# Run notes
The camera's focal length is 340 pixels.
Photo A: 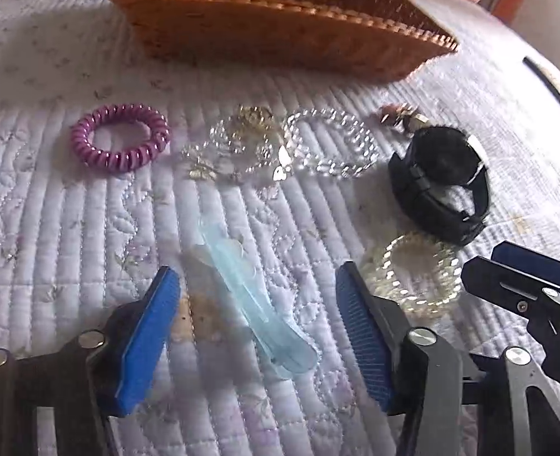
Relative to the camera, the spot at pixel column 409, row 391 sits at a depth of 6.8 cm.
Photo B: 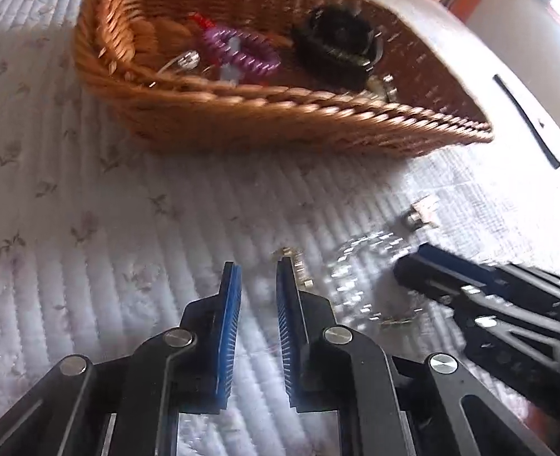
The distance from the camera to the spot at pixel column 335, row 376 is 7.7 cm.
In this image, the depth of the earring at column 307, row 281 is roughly 16.4 cm.
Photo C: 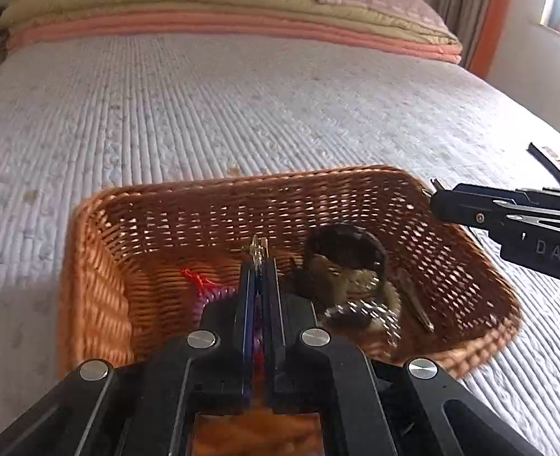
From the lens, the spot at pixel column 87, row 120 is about 40.2 cm away.
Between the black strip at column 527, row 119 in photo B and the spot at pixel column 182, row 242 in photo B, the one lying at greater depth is the black strip at column 527, row 119 in photo B.
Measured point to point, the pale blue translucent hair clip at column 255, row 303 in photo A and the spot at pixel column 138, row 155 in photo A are 9.2 cm apart.
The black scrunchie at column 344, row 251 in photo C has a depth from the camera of 23.0 cm.
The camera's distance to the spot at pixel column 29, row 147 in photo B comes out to 13.3 cm.
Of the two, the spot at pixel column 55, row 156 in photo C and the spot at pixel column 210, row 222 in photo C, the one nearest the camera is the spot at pixel column 210, row 222 in photo C.
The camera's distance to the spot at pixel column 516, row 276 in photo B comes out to 16.6 cm.
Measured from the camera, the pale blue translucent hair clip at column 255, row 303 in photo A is 13.5 cm away.
